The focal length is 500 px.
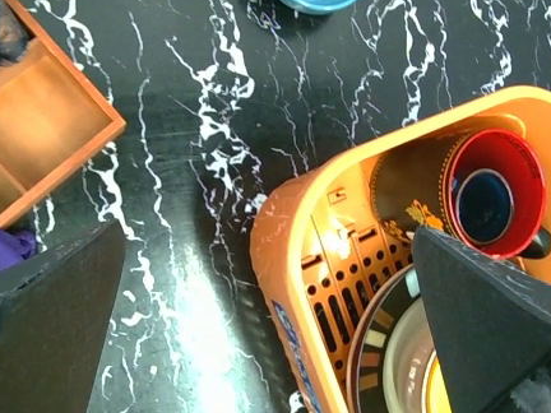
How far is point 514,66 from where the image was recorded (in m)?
0.575

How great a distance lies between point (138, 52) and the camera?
0.434 meters

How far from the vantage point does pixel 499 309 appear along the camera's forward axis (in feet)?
0.315

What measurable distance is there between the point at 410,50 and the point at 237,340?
0.349 m

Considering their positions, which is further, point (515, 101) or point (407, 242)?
point (407, 242)

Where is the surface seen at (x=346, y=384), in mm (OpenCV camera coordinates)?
(62, 155, 444)

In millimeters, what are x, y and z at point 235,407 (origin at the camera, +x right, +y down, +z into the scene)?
(-37, 182, 464)

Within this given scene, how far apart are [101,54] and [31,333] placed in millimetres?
380

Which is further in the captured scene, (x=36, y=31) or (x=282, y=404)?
(x=282, y=404)

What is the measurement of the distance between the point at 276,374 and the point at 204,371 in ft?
0.224

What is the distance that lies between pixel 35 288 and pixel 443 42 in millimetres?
541

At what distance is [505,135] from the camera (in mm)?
399

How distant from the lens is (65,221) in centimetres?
41.6

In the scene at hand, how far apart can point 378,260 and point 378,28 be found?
0.796 ft

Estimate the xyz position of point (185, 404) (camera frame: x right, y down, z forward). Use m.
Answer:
(-0.079, 0.174, 0.449)

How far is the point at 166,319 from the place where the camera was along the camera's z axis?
0.443m

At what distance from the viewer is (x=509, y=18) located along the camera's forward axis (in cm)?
57.4

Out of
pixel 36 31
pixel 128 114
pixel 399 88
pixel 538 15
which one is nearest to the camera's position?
pixel 36 31

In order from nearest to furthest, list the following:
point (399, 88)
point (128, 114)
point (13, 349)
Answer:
1. point (13, 349)
2. point (128, 114)
3. point (399, 88)

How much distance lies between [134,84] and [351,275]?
0.878ft

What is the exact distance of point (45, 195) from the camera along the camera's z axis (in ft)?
1.347

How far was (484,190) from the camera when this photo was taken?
1.412 ft

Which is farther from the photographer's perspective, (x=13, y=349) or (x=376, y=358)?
(x=376, y=358)
